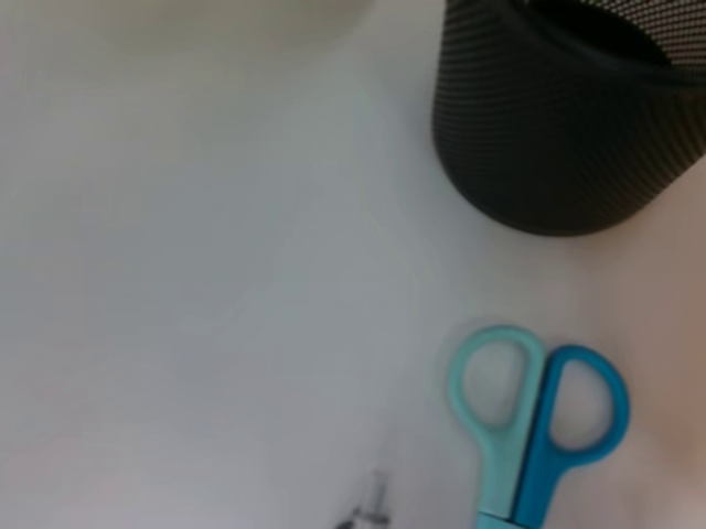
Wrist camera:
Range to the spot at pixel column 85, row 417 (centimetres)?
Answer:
About 20.4 cm from the camera.
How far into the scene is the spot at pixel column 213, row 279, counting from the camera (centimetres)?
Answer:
21.2 cm.
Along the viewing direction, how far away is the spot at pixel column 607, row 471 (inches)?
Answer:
Roughly 7.6 in from the viewpoint.
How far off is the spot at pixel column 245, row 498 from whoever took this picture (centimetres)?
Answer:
Its depth is about 19.6 cm.
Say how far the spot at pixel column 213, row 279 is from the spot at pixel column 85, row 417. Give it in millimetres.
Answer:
They're about 56 mm apart.
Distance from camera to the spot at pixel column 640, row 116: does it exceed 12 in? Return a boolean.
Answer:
false
